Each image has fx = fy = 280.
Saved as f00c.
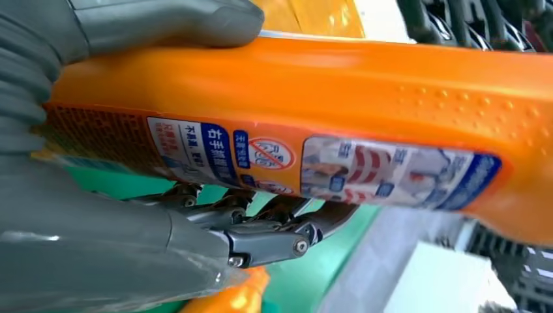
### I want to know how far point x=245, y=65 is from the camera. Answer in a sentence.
It's 107 mm away.

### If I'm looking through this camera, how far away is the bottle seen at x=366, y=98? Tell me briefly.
100 mm or so.

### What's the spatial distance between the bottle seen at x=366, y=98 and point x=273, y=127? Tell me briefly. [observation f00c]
Somewhere around 35 mm.

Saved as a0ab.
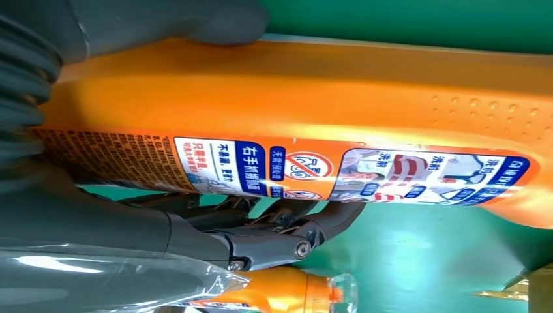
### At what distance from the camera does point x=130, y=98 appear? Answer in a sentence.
That's 94 mm.

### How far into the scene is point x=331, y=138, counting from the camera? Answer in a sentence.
It's 96 mm away.

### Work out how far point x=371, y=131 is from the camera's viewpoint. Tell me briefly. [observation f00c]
About 101 mm.

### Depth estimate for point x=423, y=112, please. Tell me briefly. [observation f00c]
Somewhere near 96 mm.

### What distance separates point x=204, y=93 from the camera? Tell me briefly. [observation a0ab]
92 mm.

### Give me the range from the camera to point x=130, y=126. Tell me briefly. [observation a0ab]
Somewhere near 98 mm.

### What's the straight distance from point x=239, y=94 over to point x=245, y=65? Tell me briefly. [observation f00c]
Straight line: 11 mm.

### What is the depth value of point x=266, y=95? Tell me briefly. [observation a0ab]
Somewhere near 91 mm.

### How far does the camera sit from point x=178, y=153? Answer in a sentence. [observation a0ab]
Its depth is about 104 mm.

